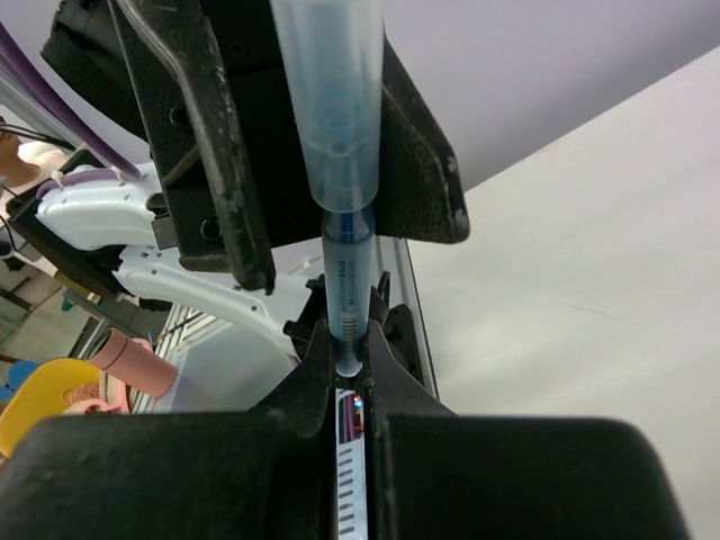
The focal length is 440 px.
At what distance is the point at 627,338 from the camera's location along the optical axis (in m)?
0.360

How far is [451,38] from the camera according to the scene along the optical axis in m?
0.536

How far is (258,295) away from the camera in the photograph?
1.297 feet

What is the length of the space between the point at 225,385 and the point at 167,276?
0.323 m

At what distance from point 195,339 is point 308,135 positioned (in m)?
0.842

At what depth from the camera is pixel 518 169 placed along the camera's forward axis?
0.576 metres

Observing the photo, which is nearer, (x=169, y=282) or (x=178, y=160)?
(x=178, y=160)

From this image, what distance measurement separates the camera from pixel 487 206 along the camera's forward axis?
0.566 m

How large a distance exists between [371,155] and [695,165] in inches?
19.12

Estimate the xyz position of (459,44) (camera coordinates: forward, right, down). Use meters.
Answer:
(0.541, 0.126, -0.281)

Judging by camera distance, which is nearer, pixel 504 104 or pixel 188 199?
pixel 188 199

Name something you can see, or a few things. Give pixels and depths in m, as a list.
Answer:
- pinkish cylinder (129, 362): 0.727 m

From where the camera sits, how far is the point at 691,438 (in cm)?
29.4

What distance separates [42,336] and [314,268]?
14.112 feet

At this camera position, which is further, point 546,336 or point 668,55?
point 668,55

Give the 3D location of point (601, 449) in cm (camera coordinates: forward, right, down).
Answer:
(3.3, 1.8, 1.3)

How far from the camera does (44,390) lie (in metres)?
1.368

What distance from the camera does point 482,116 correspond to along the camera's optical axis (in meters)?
0.600
